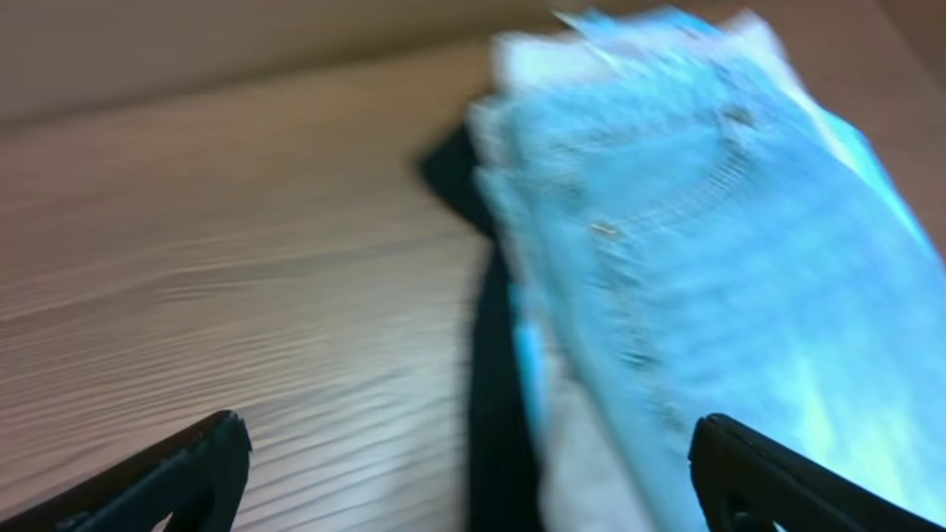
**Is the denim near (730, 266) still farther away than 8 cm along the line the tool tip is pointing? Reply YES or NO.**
YES

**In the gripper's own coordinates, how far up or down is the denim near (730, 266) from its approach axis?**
down 4.4 cm

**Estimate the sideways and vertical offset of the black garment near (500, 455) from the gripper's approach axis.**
right 1.8 cm, then down 15.1 cm

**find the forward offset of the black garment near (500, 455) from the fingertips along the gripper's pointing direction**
14.0 cm

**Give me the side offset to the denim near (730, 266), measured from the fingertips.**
right 14.9 cm

